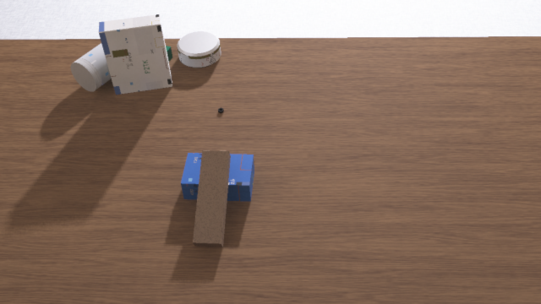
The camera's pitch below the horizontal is 45 deg.
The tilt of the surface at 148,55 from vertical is 0 deg.
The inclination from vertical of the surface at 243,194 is 0 deg.
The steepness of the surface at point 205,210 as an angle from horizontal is 23 deg.
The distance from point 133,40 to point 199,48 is 6.0 inches.
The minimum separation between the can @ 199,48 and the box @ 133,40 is 1.5 inches.
